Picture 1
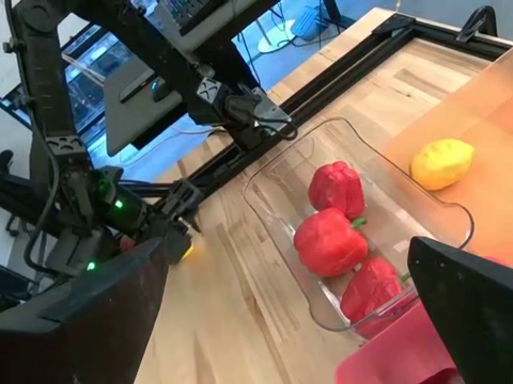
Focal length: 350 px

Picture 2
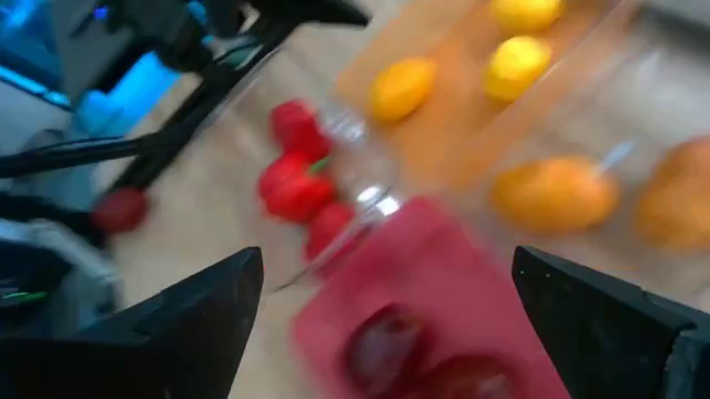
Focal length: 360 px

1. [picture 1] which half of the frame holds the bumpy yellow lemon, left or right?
Right.
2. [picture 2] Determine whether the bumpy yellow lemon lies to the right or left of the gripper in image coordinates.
Right.
